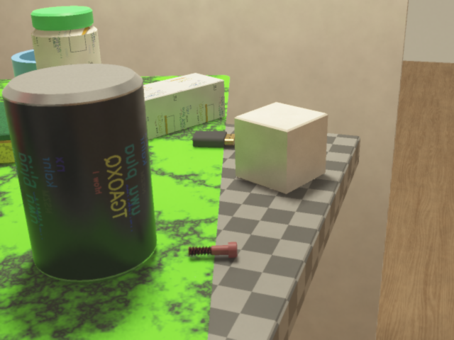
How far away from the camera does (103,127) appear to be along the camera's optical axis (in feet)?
0.931

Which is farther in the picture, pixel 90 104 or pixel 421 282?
pixel 421 282

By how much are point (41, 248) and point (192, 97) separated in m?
0.274

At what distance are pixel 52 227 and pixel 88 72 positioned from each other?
0.087 meters

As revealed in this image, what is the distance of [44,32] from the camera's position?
51.2cm

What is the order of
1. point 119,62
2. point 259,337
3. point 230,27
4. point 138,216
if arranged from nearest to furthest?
point 259,337
point 138,216
point 230,27
point 119,62

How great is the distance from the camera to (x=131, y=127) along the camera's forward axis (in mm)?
297

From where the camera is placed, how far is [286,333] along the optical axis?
0.305 m

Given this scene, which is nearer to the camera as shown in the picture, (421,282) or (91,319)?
(91,319)

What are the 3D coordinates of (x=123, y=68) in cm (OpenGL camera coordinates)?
(-5.9, 5.8, -32.1)

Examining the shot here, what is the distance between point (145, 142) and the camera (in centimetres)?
31.5

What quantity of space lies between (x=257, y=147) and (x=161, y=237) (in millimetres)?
106

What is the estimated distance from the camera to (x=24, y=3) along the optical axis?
1.025m

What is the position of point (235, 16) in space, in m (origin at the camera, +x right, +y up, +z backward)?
(0.014, 0.244, -0.897)

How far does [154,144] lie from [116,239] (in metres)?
0.219

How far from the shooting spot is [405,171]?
260.6 cm

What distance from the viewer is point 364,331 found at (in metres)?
1.041
